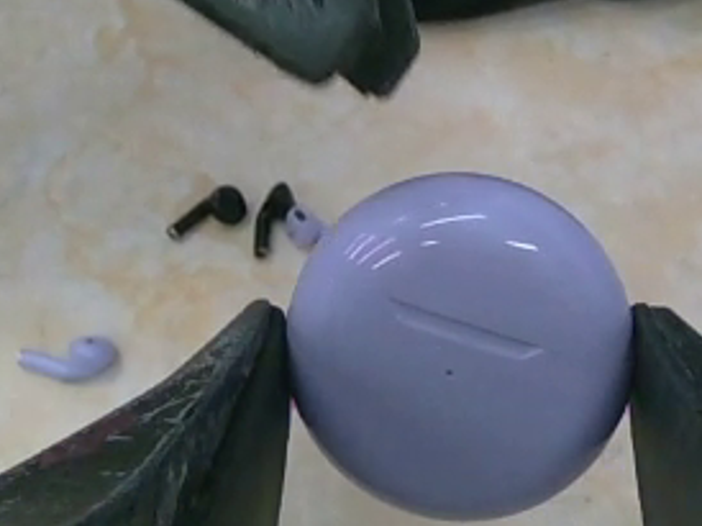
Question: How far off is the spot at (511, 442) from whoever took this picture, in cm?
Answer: Approximately 13.2cm.

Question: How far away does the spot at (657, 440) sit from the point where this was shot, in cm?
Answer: Approximately 12.6cm.

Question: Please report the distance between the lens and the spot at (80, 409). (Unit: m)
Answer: Approximately 0.376m.

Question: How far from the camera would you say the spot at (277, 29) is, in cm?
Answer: Approximately 11.6cm.

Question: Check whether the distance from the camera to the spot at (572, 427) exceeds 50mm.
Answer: Yes.

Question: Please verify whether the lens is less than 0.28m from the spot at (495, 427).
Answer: Yes.

